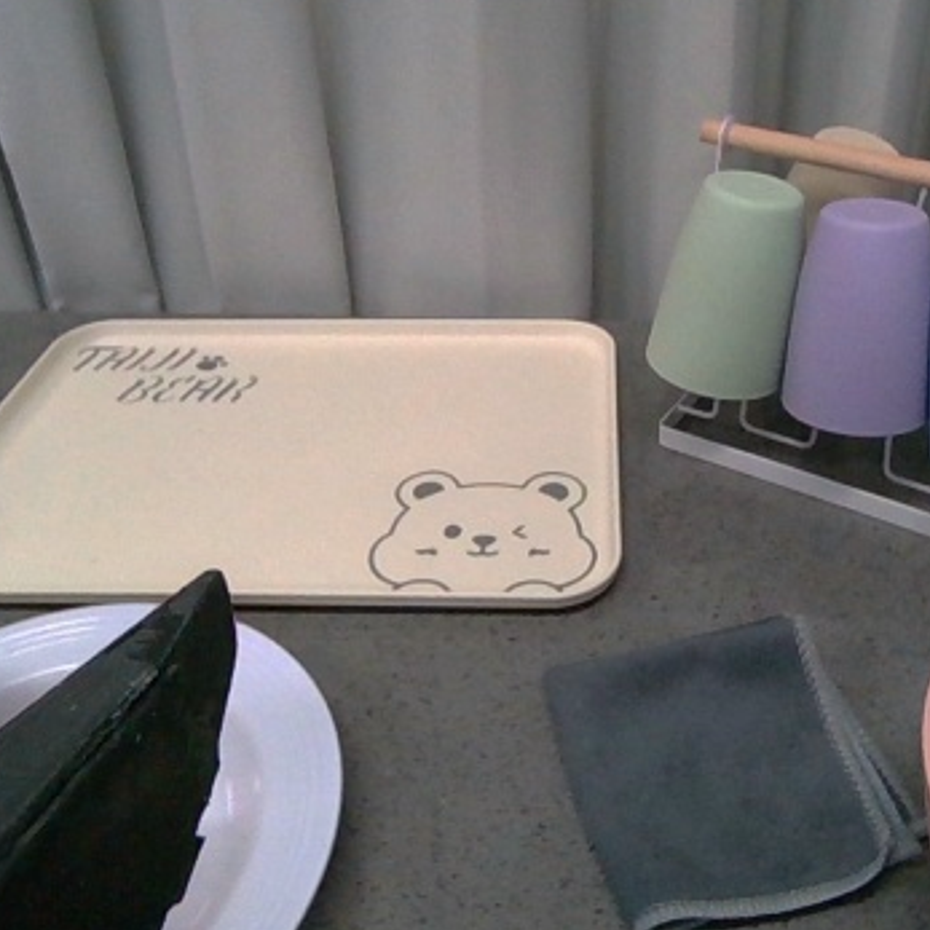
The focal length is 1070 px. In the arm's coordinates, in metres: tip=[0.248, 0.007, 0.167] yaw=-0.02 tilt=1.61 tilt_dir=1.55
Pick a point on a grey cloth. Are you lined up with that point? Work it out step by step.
Grey cloth: at (738, 800)
Where the gripper would land, going straight down: below the image
Gap right in the image ≈ 0.052 m
Gap up in the image ≈ 0.210 m
Image right, in the arm's axes = (cos(yaw), sin(yaw)) = (cos(-0.02), sin(-0.02)) = (1.000, -0.020)
Image up, in the arm's axes = (-sin(yaw), cos(yaw)) = (0.020, 1.000)
Move = gap right · image right + gap up · image up = 0.052 · (1.000, -0.020) + 0.210 · (0.020, 1.000) = (0.056, 0.209) m
Goal = tip + move = (0.248, 0.007) + (0.056, 0.209) = (0.304, 0.216) m
Length of the move = √(0.056² + 0.209²) = 0.216 m
Lined up (within 0.02 m)? 0.216 ≥ 0.02, so no
